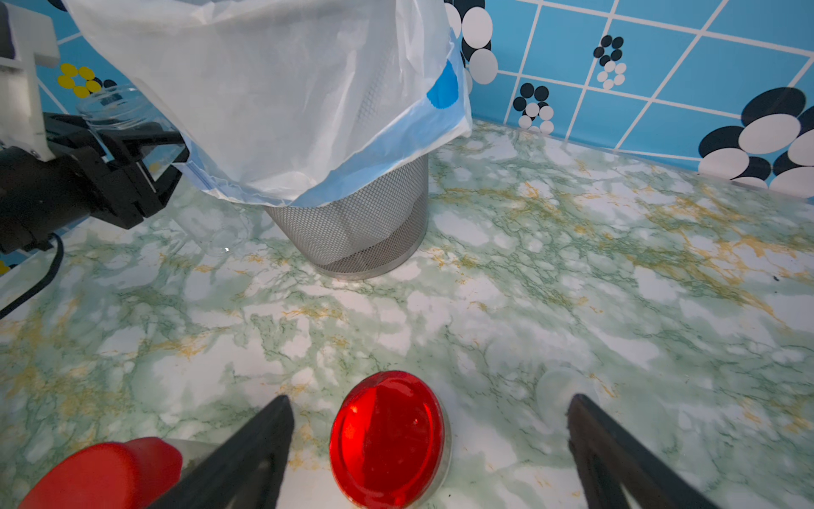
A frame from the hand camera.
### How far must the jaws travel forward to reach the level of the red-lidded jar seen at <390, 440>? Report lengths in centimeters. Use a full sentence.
The axial distance from the jaws to the red-lidded jar seen at <390, 440> is 3.1 cm.

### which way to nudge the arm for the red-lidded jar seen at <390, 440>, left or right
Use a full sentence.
The red-lidded jar seen at <390, 440> is positioned to the gripper's left.

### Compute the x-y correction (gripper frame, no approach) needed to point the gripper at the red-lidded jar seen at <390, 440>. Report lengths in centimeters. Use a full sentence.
To line the gripper up with the red-lidded jar seen at <390, 440> in its own frame, it should move 1.8 cm to the left and 6.6 cm down.

